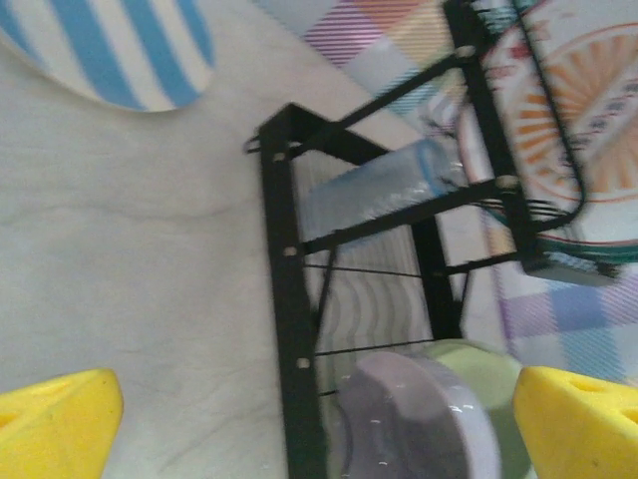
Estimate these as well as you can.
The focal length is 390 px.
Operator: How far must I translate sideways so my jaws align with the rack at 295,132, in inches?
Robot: 0.7 inches to the left
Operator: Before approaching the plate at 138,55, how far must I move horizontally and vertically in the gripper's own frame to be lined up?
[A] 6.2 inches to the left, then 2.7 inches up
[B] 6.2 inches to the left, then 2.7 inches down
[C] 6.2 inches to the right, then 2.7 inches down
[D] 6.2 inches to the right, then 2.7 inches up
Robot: A
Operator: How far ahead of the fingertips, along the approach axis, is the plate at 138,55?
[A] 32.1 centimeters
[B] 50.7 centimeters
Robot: A
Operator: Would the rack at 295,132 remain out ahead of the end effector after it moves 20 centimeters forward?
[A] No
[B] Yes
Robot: B
